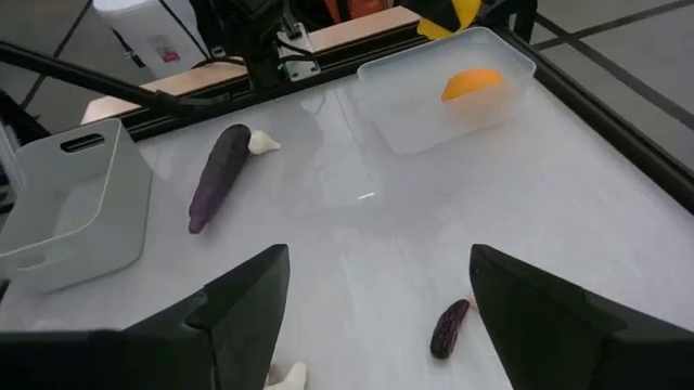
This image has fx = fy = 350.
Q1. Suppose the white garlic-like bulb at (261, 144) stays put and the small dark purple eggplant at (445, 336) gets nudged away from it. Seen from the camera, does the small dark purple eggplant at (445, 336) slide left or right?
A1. Right.

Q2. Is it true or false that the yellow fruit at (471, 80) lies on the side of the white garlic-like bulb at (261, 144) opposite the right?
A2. False.

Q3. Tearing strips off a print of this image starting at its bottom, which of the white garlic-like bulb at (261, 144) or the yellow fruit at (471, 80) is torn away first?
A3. The white garlic-like bulb.

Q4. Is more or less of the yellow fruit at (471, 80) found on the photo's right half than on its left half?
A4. More.

